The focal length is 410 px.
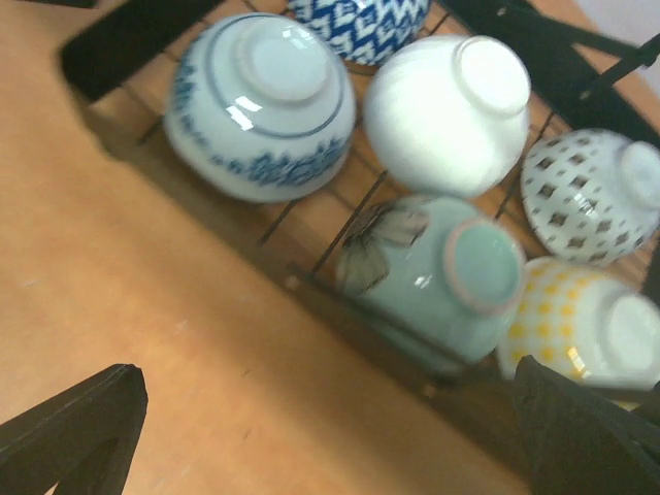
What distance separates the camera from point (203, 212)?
217 mm

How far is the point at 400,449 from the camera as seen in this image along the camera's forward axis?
263 millimetres

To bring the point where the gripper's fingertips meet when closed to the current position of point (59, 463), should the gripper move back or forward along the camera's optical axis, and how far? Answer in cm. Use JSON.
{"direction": "back", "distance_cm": 2.8}

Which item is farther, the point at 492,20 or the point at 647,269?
the point at 647,269

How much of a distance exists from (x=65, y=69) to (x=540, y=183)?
316 millimetres

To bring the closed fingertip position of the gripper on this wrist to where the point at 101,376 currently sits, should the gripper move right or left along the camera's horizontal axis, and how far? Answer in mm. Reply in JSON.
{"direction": "left", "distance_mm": 46}

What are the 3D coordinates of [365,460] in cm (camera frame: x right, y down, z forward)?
(2.4, 13.6, 25.4)

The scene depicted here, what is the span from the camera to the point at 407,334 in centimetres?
20.5

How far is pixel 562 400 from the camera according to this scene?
7.5 cm

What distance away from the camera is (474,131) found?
0.25 meters

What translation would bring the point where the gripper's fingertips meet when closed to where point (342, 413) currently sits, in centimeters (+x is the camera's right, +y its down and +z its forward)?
(0.9, 7.3, 16.2)

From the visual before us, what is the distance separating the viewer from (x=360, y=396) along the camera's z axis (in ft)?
0.86

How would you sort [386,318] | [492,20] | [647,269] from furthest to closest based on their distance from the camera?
[647,269], [492,20], [386,318]

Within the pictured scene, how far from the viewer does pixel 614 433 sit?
6.2 cm

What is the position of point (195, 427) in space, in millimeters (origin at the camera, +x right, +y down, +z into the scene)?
(-74, 103, 228)

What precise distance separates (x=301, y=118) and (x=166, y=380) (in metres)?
0.17

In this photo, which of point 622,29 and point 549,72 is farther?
point 622,29

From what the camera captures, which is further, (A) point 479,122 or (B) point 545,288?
(B) point 545,288

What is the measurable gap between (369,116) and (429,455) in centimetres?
23.2

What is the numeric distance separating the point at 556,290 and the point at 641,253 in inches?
6.16

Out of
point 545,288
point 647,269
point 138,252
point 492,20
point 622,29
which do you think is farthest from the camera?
point 622,29

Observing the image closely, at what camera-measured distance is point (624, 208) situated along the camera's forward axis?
0.944ft

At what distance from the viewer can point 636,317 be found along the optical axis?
0.818ft

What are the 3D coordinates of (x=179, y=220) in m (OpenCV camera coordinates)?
(-0.092, -0.015, 0.254)

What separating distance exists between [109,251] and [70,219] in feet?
0.09

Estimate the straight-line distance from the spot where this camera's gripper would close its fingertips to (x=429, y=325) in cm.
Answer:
12.6

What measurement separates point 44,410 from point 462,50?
0.27 metres
